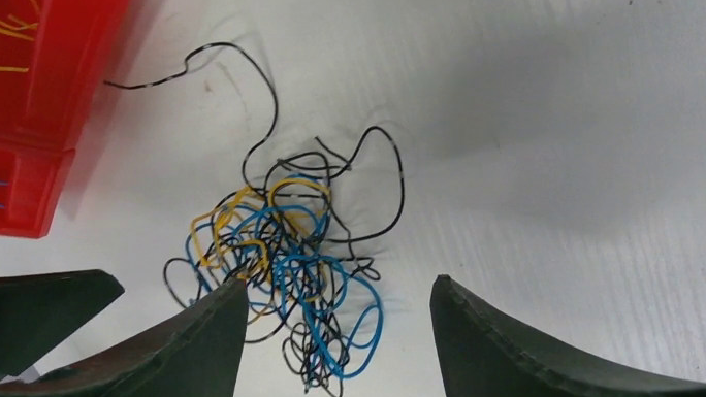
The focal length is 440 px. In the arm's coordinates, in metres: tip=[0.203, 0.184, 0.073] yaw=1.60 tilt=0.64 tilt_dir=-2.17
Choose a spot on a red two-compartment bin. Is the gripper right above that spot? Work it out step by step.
Red two-compartment bin: at (15, 29)
Going straight down, the gripper lands at: (410, 208)
Error right in the picture ≈ -0.235 m
Error up in the picture ≈ 0.064 m
Picture right, in the arm's axes = (cos(yaw), sin(yaw)) = (cos(1.60), sin(1.60)) = (-0.029, 1.000)
Picture up, in the arm's axes = (-sin(yaw), cos(yaw)) = (-1.000, -0.029)
Move = error right × picture right + error up × picture up = -0.235 × (-0.029, 1.000) + 0.064 × (-1.000, -0.029) = (-0.057, -0.237) m
Goal = tip + move = (0.203, 0.184) + (-0.057, -0.237) = (0.146, -0.053) m
Distance to move = √((-0.057)² + (-0.237)²) = 0.244 m
Lined up (within 0.02 m)? 0.244 ≥ 0.02, so no
